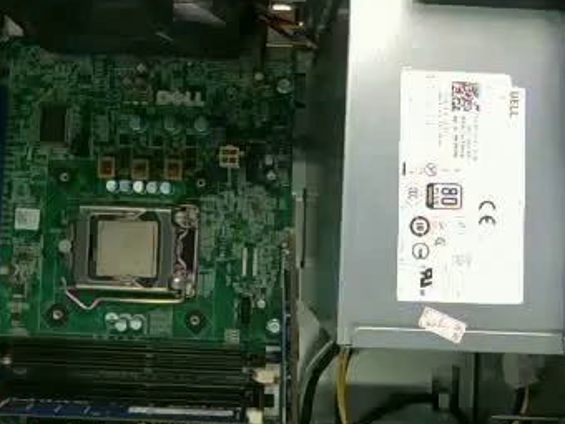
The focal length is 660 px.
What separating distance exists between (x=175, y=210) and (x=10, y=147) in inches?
3.85

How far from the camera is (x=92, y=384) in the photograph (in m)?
0.350

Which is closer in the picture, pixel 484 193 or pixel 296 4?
pixel 484 193

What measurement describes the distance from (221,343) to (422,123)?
0.185 meters

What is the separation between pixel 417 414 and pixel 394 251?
18.4 cm

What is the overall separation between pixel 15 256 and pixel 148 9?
0.562ft

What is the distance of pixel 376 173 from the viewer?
8.83 inches

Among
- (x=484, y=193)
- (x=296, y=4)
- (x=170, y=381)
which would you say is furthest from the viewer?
(x=170, y=381)

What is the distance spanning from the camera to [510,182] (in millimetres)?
226

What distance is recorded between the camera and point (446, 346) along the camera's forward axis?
22.3 cm

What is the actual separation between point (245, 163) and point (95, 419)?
15.7 centimetres

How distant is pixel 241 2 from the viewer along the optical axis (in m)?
0.251

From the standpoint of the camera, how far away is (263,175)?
36.3cm

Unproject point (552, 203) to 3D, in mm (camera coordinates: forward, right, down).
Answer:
(226, 91, -3)

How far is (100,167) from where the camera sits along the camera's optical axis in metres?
0.355

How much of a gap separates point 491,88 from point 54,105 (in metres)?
0.236

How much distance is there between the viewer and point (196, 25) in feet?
0.921

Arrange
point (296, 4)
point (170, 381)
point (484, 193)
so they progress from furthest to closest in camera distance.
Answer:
point (170, 381), point (296, 4), point (484, 193)

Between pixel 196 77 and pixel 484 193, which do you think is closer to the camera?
pixel 484 193

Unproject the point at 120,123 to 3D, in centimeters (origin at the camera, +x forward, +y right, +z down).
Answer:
(35.9, -8.9, -4.9)

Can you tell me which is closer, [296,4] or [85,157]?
[296,4]

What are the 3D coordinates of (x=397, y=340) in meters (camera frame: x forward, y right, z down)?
(0.222, 0.038, 0.042)

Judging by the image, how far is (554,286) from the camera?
0.739ft
